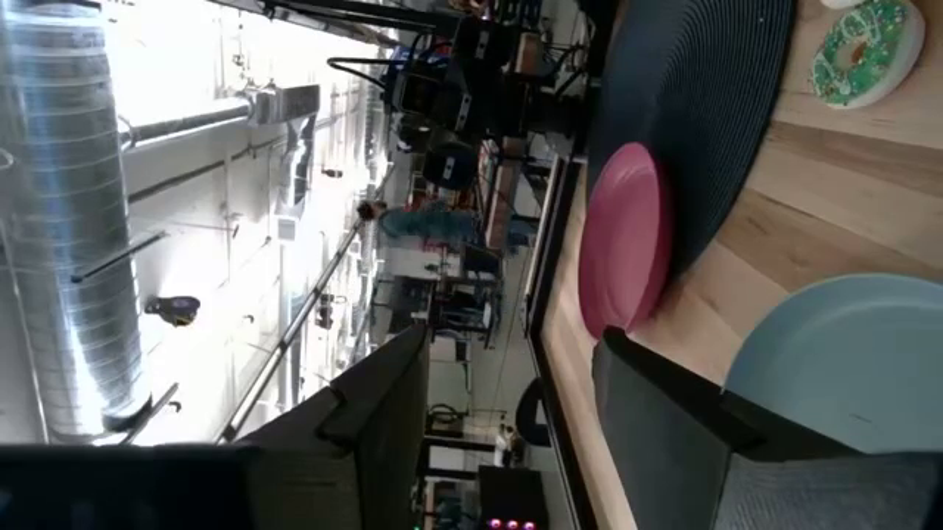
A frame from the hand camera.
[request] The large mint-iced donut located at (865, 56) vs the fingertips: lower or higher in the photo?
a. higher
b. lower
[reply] a
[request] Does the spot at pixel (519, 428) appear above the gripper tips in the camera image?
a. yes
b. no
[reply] b
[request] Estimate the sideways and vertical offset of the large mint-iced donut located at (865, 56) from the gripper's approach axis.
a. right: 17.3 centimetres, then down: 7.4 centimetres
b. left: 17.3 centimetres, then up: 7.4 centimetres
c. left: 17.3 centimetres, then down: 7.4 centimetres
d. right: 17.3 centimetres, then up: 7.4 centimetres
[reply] d
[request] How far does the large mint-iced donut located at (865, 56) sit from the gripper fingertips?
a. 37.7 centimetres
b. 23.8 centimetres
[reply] b
